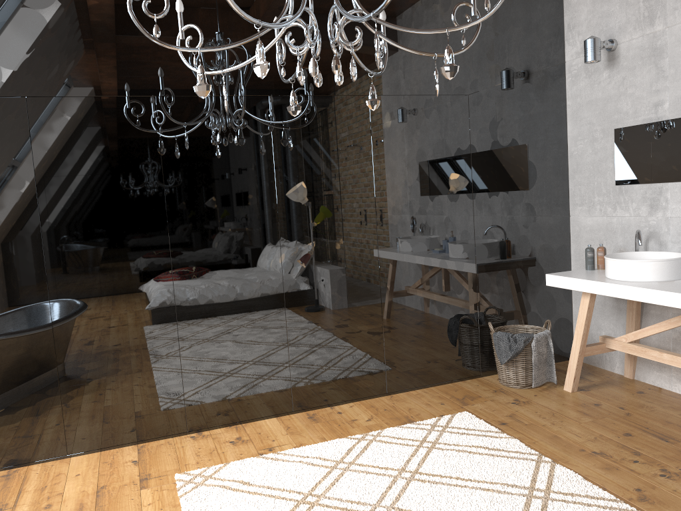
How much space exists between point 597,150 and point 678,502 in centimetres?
245

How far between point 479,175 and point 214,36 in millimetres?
1985

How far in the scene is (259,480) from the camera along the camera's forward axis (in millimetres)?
2884

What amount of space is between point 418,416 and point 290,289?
1.11m

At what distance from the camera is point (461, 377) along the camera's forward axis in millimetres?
4201

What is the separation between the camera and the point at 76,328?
3.30 metres

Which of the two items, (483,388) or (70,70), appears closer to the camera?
(70,70)

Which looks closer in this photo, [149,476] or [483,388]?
[149,476]

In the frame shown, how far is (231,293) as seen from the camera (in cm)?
359

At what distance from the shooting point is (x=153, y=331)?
3.44m

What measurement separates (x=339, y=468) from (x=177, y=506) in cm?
79

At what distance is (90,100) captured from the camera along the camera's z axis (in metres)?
3.24

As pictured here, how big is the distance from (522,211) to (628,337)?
113 cm

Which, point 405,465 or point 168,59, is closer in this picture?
point 405,465

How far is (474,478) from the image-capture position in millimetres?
2759

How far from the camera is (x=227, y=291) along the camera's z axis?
3576 mm

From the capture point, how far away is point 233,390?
3632mm

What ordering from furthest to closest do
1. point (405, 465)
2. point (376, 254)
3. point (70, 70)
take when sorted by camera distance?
point (376, 254), point (70, 70), point (405, 465)

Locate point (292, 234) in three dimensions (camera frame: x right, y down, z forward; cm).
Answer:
(-30, -13, 369)

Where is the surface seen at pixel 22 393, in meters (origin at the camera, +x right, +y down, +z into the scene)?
(-1.74, 0.75, 3.22)

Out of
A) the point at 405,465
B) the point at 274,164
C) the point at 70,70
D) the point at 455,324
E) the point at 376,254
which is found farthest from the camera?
the point at 455,324

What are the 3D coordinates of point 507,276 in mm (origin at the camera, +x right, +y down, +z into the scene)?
(1213, 152, 4278)

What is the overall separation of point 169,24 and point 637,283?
302cm
